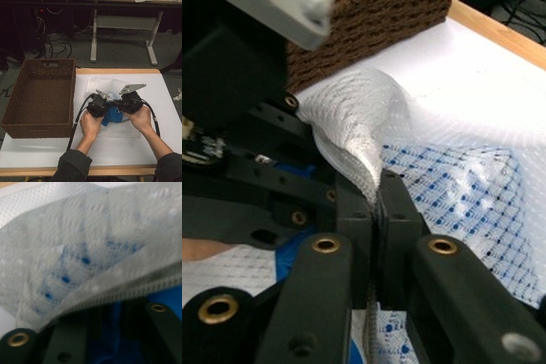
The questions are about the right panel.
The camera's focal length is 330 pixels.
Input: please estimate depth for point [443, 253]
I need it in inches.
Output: 3.4 inches, roughly.
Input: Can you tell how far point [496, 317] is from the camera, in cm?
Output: Maybe 6.6 centimeters.
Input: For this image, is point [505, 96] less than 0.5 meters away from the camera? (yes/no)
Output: yes
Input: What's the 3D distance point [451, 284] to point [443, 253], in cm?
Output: 1.3 centimeters or so.
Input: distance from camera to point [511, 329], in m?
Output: 0.063 meters, roughly.
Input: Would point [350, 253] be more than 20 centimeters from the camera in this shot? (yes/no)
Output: no
